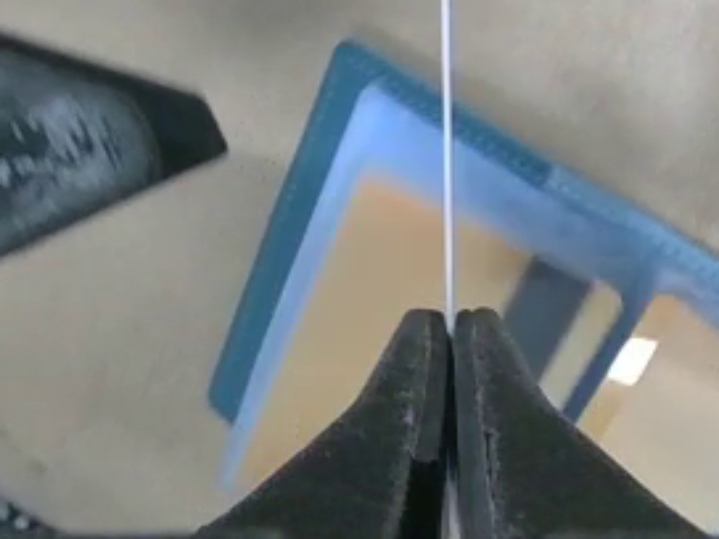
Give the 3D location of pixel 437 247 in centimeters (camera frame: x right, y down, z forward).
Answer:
(1.8, -0.5, 25.6)

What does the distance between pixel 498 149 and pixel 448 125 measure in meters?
0.012

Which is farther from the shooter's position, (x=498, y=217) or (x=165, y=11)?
(x=165, y=11)

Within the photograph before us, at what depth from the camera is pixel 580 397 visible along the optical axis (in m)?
0.240

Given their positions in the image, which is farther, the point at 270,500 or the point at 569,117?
the point at 569,117

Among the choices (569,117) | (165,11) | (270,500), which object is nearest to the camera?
(270,500)

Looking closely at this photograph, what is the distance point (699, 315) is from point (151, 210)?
6.15 inches

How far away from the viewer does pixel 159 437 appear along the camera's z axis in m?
0.330

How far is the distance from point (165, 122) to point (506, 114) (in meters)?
0.091

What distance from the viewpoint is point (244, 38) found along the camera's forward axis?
281 millimetres

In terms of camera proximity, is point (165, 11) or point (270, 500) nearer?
point (270, 500)

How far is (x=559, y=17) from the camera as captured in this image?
0.226 meters

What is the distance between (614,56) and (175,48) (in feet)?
0.406

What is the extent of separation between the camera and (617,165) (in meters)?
0.224

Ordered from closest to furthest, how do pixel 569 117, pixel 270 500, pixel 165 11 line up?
1. pixel 270 500
2. pixel 569 117
3. pixel 165 11

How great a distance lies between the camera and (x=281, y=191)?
0.282 metres

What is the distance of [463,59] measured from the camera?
0.795 feet

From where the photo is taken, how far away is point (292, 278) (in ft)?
0.938

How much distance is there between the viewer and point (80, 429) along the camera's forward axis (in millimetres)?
352

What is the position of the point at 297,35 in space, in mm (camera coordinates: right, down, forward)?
(-14, -55, 270)

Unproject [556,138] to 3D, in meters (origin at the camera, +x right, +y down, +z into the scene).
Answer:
(0.041, -0.027, 0.232)

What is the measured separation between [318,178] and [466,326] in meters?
0.142
